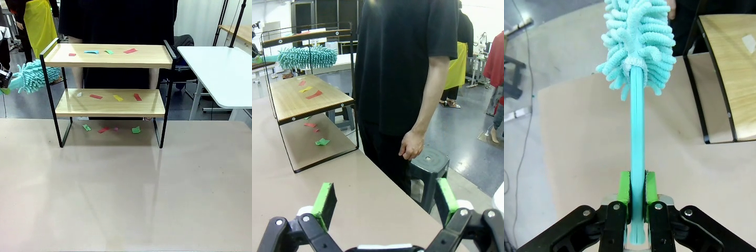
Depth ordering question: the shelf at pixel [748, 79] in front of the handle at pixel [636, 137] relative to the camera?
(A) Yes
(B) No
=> B
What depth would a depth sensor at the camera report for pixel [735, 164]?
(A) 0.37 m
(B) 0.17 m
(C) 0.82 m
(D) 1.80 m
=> A
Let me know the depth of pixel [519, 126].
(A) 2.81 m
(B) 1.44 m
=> B
